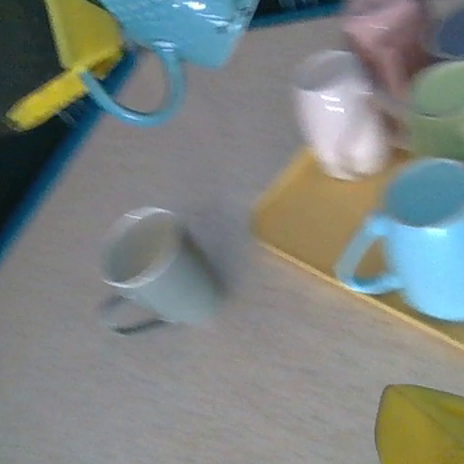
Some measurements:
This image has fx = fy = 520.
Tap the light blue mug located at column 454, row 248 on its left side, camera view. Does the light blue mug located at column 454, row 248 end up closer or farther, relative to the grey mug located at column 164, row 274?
Farther
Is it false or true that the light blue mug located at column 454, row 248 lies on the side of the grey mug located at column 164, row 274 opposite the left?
True
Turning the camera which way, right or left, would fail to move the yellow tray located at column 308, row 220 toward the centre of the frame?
Left
